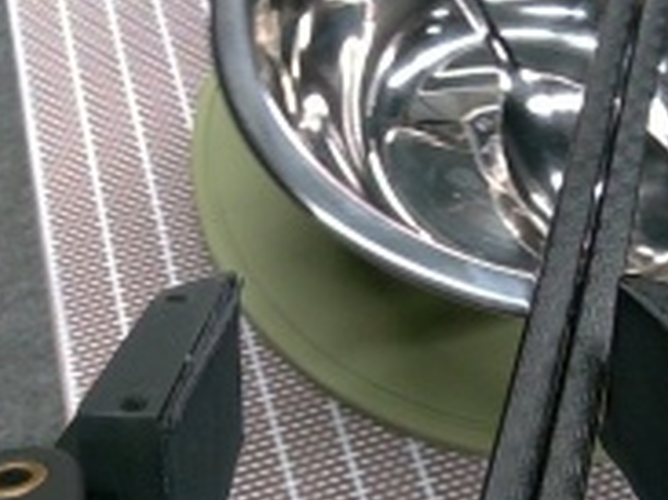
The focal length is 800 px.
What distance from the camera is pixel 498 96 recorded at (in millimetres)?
187

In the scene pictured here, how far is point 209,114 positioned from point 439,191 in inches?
2.36

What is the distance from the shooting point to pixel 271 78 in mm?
146

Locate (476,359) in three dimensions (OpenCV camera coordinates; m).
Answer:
(0.029, 0.022, 0.158)

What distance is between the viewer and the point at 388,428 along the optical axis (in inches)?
6.23

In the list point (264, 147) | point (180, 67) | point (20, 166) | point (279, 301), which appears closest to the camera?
point (264, 147)

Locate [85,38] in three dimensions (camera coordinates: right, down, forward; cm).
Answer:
(-6.8, -5.7, 22.1)

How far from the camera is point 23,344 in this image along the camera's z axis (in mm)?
915

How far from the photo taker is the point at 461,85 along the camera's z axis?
0.19 meters

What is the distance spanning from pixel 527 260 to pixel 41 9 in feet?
0.50

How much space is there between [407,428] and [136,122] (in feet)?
0.35

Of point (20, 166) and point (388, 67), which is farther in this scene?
point (20, 166)

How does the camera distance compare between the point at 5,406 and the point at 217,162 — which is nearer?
the point at 217,162

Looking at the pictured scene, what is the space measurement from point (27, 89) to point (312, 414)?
0.12 m

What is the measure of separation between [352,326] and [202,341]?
0.08 m

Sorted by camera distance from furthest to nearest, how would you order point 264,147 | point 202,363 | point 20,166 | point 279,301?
point 20,166, point 279,301, point 264,147, point 202,363

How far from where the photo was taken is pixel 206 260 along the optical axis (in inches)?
7.18

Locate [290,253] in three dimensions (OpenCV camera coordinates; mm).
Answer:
(-9, 1, 173)

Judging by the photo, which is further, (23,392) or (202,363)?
(23,392)

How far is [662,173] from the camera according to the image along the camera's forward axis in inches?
7.10

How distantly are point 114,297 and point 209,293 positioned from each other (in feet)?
0.30

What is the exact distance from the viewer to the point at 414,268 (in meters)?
0.12

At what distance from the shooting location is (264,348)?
17.1 cm
